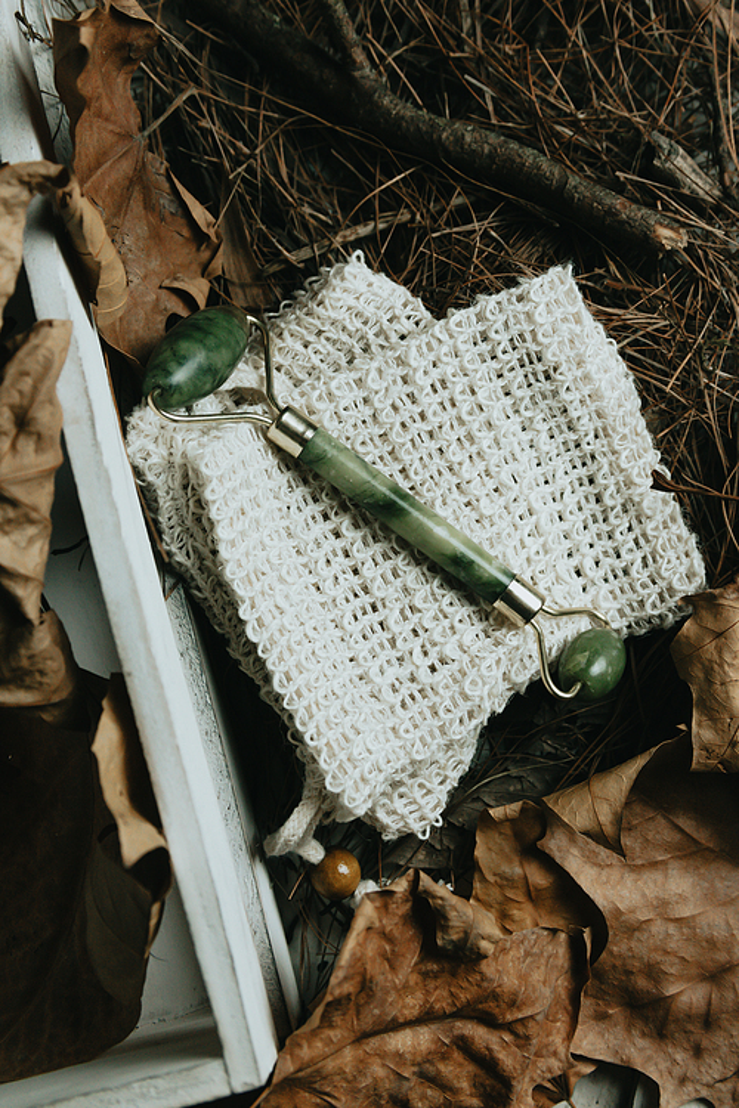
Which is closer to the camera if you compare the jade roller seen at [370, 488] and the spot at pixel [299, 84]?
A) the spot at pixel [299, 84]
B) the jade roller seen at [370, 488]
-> B
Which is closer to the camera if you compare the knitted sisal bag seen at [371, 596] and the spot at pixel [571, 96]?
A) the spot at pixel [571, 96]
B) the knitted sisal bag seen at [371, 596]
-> B
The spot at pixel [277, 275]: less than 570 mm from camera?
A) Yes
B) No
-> A
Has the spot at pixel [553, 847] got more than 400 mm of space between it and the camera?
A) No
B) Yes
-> A
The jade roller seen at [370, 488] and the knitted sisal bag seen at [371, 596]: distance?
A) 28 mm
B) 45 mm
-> A
